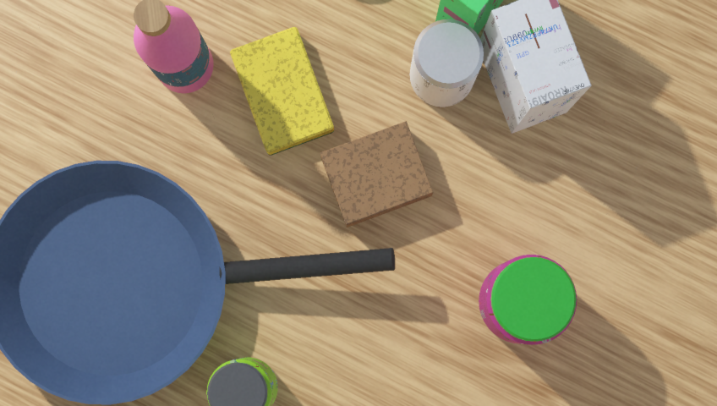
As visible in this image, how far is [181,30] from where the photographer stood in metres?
1.300

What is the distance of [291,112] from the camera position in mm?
1435

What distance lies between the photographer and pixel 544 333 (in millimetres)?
1323

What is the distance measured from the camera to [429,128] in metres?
1.462

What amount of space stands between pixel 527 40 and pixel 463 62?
0.071m

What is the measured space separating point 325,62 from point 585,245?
324mm

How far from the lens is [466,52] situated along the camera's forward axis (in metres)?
1.345

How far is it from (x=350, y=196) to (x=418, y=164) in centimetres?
7.4

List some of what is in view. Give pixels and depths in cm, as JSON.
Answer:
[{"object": "box", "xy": [533, 62], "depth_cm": 129.9}, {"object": "pan", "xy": [123, 281], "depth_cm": 144.5}]

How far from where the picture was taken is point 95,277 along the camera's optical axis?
4.744ft

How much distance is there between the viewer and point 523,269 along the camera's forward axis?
1.329m

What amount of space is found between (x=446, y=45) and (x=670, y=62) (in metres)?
0.266

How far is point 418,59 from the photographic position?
4.414 feet

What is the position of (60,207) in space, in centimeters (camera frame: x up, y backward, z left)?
(-0.5, -145.2, 30.2)

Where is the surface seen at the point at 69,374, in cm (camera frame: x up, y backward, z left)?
(-17.1, -142.7, 28.8)
